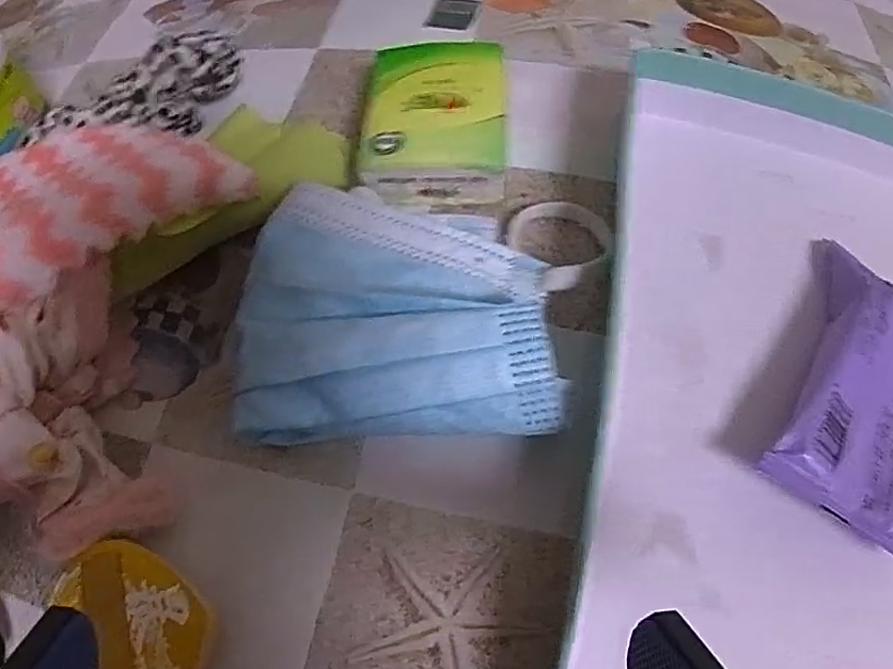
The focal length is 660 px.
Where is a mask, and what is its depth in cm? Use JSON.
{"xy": [377, 322], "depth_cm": 17.2}
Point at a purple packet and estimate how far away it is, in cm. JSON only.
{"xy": [858, 447], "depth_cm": 14.3}
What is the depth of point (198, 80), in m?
0.222
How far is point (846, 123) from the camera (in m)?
0.175
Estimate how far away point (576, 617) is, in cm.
13.6
